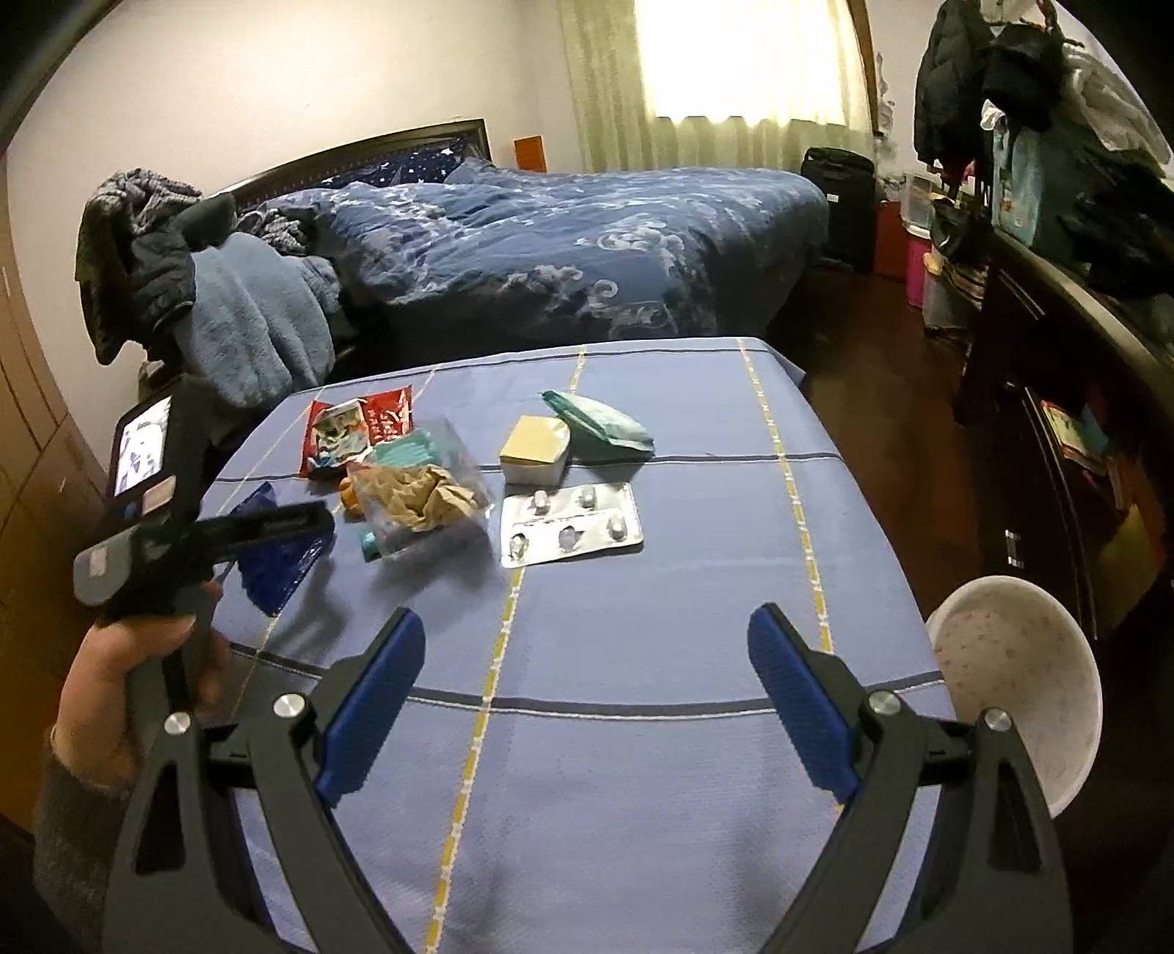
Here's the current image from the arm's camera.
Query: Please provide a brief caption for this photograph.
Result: Grippers and small items in a bedroom
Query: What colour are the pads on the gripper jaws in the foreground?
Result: Blue
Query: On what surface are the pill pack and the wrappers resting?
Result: A table covered with a cloth
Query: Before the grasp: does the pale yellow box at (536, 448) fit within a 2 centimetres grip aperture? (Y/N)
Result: N
